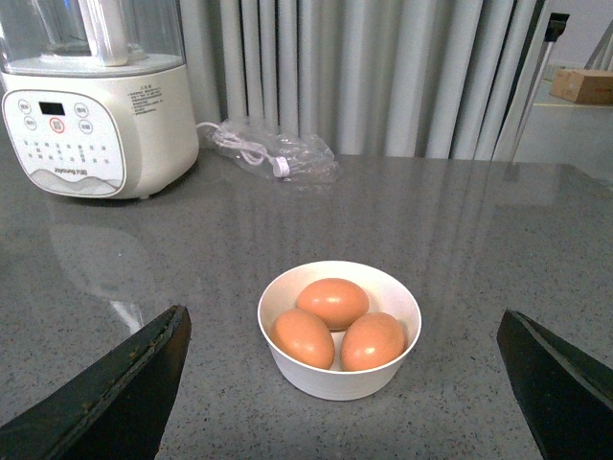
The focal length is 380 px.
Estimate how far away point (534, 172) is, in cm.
64.3
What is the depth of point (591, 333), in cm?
32.6
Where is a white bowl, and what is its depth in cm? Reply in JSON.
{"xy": [390, 297], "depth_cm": 30.9}
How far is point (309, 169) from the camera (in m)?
0.596
